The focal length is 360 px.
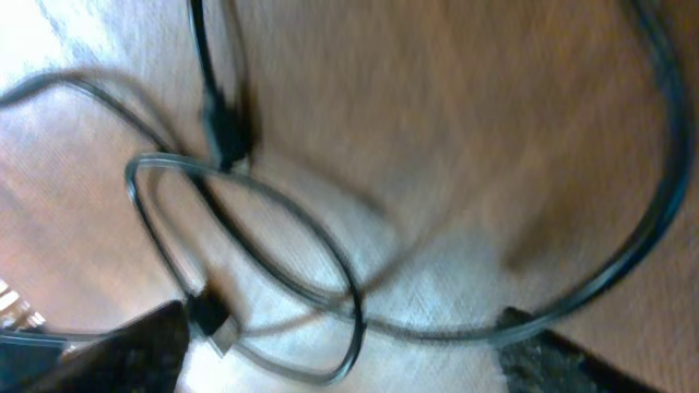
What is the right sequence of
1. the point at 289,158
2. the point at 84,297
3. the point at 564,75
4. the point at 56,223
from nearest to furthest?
the point at 564,75 < the point at 289,158 < the point at 56,223 < the point at 84,297

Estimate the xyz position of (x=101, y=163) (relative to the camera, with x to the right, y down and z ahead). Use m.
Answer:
(-0.094, -0.013, 0.132)

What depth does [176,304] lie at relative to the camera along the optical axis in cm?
8.9

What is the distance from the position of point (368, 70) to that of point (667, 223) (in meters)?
0.079

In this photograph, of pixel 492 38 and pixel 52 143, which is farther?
pixel 52 143

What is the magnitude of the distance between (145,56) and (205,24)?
0.024m

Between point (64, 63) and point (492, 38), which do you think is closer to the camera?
point (492, 38)

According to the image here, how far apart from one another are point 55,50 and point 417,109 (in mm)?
115

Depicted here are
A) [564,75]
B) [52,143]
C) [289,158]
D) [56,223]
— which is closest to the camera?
[564,75]

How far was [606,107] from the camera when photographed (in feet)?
0.246

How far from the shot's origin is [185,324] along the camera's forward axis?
0.092 m

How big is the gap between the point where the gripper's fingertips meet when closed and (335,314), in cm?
4.1

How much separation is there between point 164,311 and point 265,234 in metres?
0.047

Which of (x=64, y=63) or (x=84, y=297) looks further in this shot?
(x=84, y=297)

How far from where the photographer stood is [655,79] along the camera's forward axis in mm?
70

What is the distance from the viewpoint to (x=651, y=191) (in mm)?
80

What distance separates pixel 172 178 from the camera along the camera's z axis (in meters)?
0.124

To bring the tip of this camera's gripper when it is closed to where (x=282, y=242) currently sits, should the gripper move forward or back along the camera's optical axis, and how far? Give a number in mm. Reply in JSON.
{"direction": "forward", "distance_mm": 29}

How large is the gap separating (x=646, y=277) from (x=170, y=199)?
0.490 feet

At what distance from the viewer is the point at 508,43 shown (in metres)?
0.074

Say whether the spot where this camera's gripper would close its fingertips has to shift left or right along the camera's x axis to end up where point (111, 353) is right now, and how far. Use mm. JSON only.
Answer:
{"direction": "left", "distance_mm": 43}

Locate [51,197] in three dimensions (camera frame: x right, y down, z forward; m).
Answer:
(-0.130, 0.000, 0.152)

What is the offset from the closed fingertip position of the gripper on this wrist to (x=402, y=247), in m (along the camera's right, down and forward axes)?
(0.017, -0.018, 0.014)

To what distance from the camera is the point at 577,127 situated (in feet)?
0.257

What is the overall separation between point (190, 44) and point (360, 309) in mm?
100

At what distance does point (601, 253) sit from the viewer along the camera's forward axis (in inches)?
3.61

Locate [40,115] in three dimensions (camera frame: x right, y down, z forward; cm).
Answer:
(-11.3, -3.0, 12.8)
